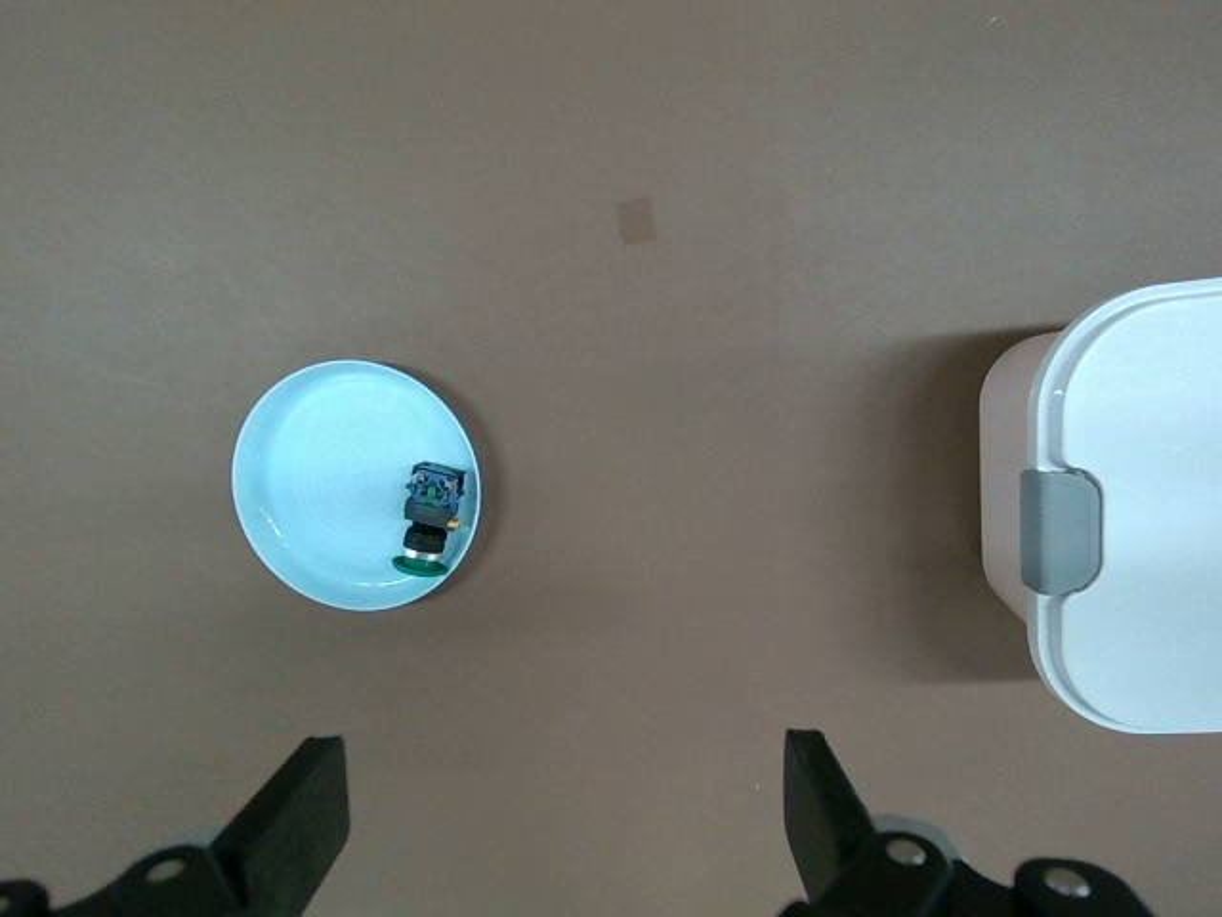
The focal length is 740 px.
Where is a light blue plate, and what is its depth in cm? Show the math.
Location: (333, 440)
Edge pixels: (355, 362), (355, 610)
Size in the image = 610 - 362 = 248 px
True size ~ 18.4 cm
Depth = focal length * true size / size in the image = 740 * 18.4 / 248 = 54.9 cm
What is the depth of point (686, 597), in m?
0.55
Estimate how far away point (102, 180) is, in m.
0.53
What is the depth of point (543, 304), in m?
0.52
